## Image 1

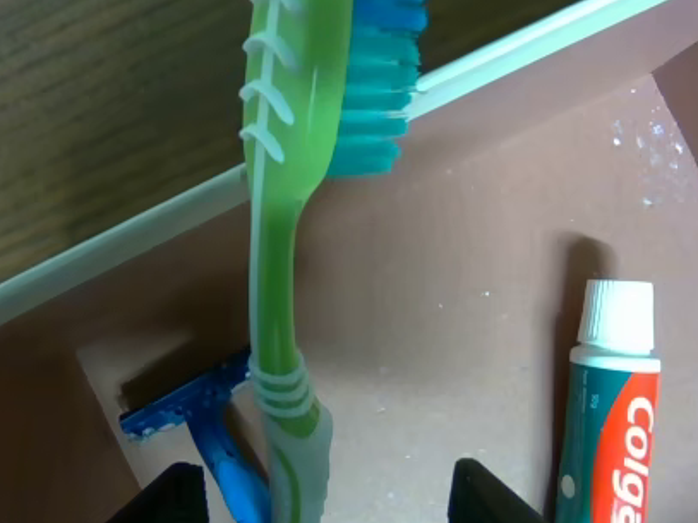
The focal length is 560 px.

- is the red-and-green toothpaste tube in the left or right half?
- Right.
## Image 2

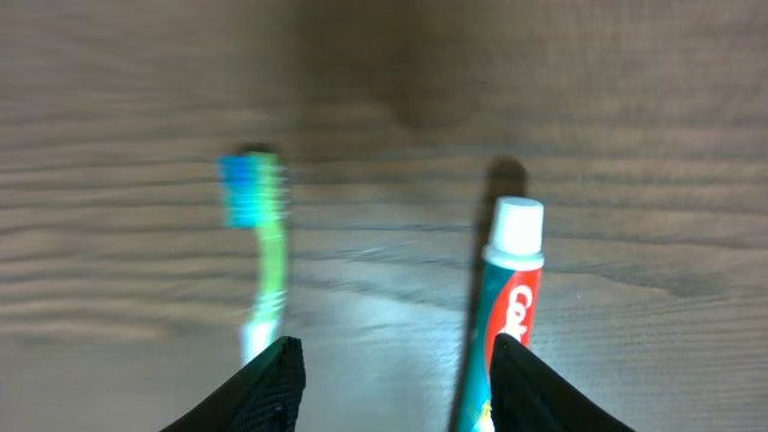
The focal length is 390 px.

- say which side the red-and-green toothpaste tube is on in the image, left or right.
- Right.
